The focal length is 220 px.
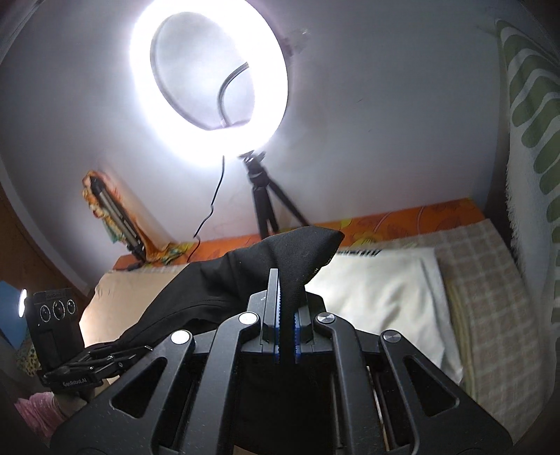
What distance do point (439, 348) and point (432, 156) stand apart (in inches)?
12.99

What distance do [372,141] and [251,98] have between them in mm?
212

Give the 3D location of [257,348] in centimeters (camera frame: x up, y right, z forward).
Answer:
(-4.3, -0.7, 6.7)

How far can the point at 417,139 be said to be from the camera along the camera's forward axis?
308 mm

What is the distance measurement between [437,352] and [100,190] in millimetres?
744

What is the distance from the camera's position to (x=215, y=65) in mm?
246

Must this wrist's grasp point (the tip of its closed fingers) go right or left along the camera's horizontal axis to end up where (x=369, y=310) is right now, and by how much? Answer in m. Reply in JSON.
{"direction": "right", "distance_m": 0.114}

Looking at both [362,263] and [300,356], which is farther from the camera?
[362,263]

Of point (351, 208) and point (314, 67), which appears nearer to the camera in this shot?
point (314, 67)

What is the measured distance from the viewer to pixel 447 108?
0.251 meters

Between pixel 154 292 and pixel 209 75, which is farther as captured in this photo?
pixel 154 292

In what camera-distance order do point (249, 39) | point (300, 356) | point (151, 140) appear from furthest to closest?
point (151, 140)
point (249, 39)
point (300, 356)

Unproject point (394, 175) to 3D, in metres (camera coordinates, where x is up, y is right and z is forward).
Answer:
(0.093, 0.222, 0.364)

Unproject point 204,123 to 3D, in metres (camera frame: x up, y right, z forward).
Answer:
(0.157, -0.112, 0.298)

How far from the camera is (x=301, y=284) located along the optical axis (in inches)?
4.27

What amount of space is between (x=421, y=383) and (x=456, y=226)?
1.341 ft

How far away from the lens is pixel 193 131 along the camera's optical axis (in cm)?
29.4

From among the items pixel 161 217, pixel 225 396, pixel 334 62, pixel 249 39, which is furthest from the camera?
pixel 161 217

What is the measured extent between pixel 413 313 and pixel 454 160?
1.044 feet

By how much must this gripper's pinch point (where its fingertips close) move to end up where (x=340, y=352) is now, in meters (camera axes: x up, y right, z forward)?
(-0.004, 0.019, -0.071)

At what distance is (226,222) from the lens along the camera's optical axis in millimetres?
530

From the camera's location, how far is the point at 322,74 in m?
0.261

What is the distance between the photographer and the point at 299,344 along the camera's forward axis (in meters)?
0.069

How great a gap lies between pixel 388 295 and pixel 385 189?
0.226 m

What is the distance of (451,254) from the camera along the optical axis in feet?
0.916

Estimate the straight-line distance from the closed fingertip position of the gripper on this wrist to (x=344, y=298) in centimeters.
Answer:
16.4

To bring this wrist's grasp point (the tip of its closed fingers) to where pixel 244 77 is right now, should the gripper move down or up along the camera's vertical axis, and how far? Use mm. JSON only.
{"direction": "up", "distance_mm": 252}
